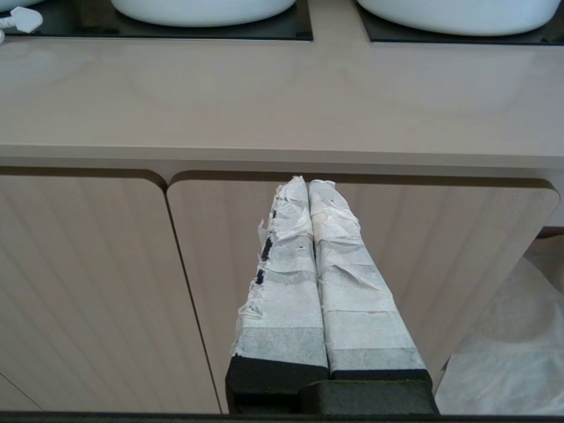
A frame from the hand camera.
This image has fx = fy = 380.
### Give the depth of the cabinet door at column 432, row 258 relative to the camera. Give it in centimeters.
Roughly 45.8 centimeters.

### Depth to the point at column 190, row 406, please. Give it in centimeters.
Roughly 79.7 centimeters.

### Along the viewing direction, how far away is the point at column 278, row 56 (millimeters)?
Roughly 523 millimeters.

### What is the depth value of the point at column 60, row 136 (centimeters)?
Roughly 36.9 centimeters.

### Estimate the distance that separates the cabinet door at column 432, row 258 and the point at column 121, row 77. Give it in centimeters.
Roughly 44.0 centimeters.

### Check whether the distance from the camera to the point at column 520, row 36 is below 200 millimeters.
No.

